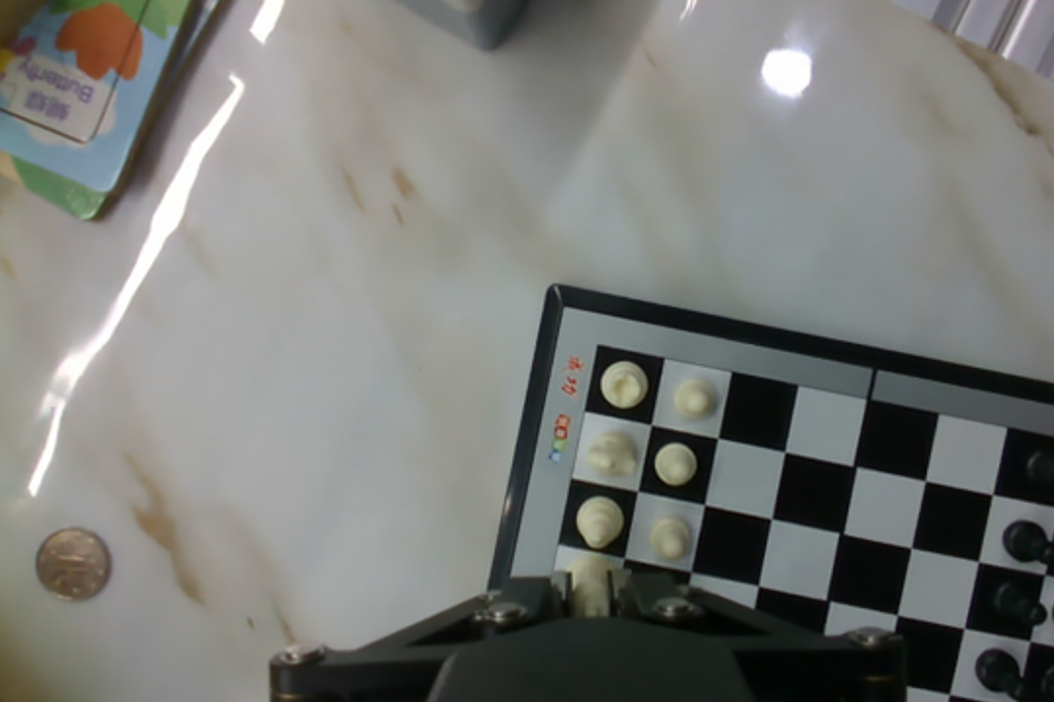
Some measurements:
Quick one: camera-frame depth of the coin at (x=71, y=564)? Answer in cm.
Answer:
30.4
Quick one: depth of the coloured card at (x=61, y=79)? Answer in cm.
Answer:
28.8
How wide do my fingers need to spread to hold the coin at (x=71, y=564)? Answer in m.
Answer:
0.026
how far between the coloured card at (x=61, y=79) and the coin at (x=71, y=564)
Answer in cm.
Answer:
16.2
